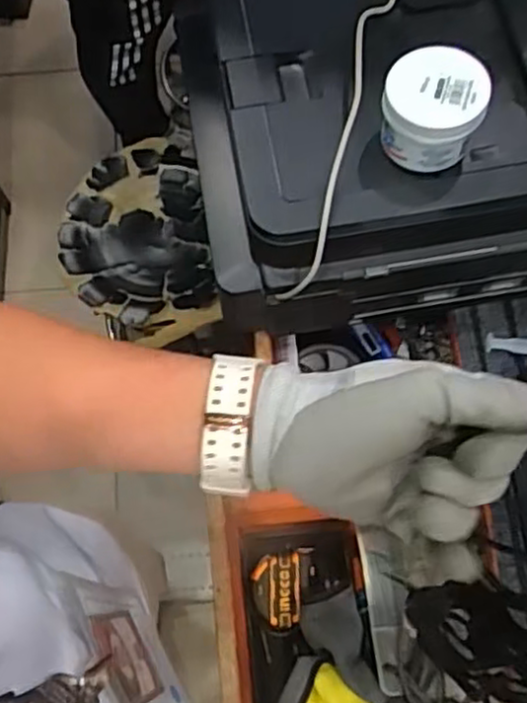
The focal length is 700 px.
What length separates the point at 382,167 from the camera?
1.951 ft

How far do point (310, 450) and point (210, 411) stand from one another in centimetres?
5.5

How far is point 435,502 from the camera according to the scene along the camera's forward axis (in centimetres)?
33.4

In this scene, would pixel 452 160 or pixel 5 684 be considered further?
pixel 452 160

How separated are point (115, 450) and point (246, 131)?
32.2 centimetres

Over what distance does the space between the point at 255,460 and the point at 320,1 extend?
1.576 ft

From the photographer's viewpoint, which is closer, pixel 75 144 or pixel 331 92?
pixel 331 92

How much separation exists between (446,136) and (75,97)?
1.411 meters

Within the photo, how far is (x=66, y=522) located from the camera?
50.9cm

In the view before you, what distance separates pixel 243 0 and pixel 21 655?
584 millimetres

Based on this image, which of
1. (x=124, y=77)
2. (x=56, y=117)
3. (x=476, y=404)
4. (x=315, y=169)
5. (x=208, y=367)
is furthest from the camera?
(x=56, y=117)

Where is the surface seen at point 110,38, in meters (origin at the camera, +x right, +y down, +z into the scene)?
(-0.264, -0.537, 1.192)

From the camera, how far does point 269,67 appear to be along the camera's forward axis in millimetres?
632

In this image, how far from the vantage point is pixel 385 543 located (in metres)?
0.747

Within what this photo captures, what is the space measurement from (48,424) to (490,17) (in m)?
0.562

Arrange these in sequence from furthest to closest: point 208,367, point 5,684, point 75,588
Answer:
point 75,588 > point 208,367 > point 5,684

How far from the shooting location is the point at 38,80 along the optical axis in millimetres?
1783

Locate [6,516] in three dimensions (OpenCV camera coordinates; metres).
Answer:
(-0.179, 0.115, 0.478)

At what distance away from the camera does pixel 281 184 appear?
1.858 feet

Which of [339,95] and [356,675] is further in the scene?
[356,675]

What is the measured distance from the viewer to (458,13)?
0.668m

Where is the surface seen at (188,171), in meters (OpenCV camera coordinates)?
(-0.126, -0.299, 1.159)

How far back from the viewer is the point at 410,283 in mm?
646
